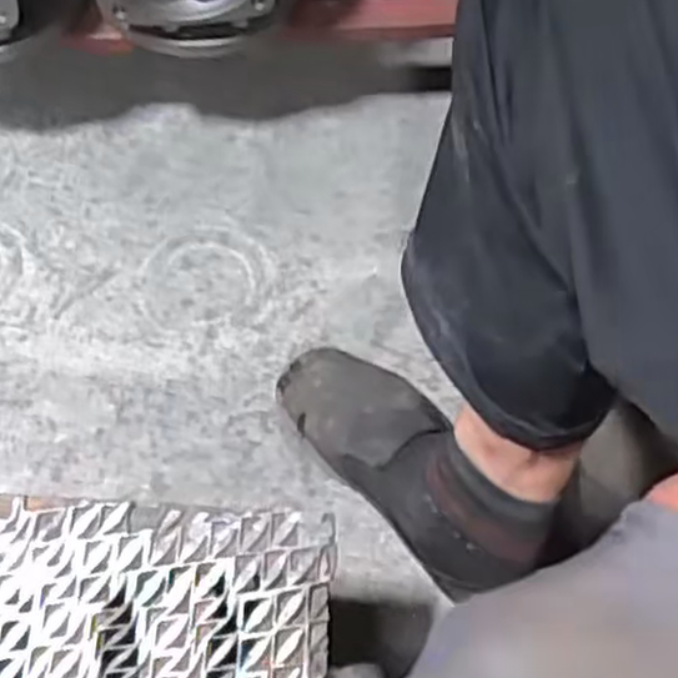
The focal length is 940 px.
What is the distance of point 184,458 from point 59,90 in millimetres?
447

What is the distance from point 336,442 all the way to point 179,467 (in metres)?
0.140

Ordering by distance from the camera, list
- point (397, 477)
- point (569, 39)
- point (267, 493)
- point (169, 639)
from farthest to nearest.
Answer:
point (267, 493)
point (397, 477)
point (169, 639)
point (569, 39)

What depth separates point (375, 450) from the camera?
2.324ft

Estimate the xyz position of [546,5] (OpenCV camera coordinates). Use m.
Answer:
(0.084, -0.138, 0.400)

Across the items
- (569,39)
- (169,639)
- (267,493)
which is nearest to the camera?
(569,39)

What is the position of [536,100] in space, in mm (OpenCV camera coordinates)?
(82, -100, 406)

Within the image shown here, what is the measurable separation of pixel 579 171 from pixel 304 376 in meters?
0.412

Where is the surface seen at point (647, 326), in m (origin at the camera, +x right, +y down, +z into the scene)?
(0.132, -0.005, 0.420)

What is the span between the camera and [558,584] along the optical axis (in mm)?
317

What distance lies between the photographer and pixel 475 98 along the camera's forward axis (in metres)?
0.447

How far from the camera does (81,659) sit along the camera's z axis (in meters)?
0.502

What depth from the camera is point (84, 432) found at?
2.573ft

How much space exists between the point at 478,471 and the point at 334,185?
39.6 centimetres

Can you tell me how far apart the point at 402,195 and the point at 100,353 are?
13.20 inches

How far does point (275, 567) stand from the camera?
0.532 meters

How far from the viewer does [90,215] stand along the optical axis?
0.897 meters

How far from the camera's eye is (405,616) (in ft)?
2.397

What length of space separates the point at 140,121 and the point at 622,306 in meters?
0.681

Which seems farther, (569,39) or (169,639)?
(169,639)

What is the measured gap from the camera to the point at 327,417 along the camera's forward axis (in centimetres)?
75.0
